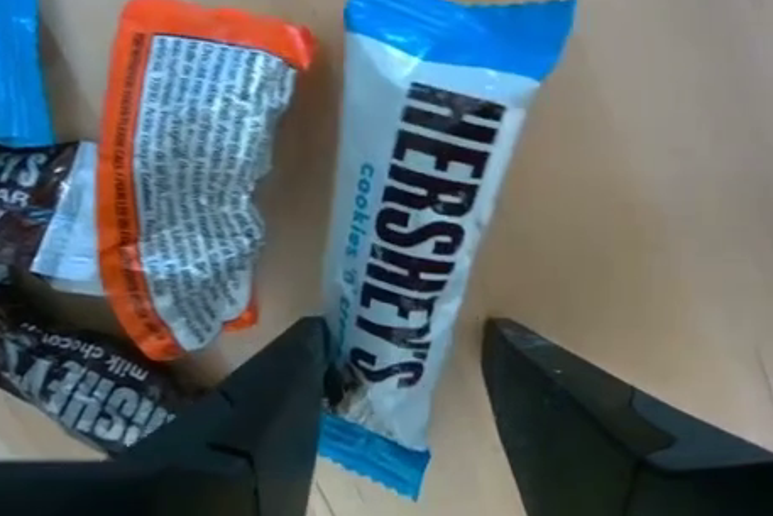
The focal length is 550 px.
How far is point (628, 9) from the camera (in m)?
0.087
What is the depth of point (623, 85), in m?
0.090
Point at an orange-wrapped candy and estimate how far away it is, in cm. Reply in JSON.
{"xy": [195, 175], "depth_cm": 8.8}
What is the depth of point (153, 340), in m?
0.102
